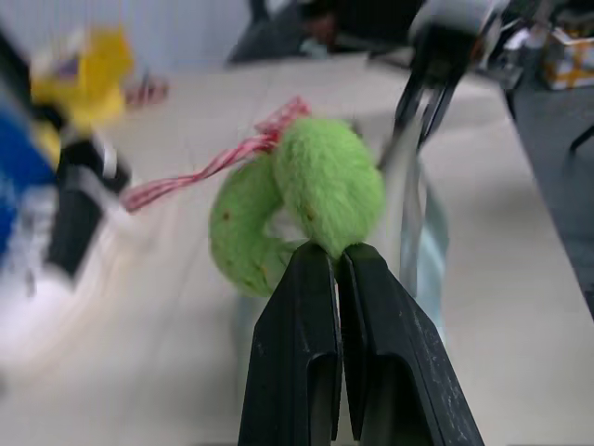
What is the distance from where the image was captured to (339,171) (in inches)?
3.61

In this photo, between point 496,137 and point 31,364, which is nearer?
point 31,364

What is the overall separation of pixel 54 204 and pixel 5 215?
7.2 centimetres

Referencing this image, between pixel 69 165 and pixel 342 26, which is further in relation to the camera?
pixel 342 26

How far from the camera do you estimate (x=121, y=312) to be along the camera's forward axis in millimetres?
371

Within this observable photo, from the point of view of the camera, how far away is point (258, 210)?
0.12 metres

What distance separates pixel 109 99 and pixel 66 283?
0.47 m

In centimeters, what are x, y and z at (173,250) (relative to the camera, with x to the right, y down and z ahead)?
(-14.3, 2.9, 41.9)

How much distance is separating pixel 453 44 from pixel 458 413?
0.808 feet

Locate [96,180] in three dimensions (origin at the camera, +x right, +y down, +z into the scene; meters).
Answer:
(-0.217, -0.047, 0.389)

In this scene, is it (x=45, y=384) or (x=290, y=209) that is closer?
(x=290, y=209)

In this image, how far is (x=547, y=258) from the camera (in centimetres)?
33.5

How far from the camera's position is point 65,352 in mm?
353

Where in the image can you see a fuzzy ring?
[305,199]

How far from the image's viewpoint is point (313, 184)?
3.53 inches

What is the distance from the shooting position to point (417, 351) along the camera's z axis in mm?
62

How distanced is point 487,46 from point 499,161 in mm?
226

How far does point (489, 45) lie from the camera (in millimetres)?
250
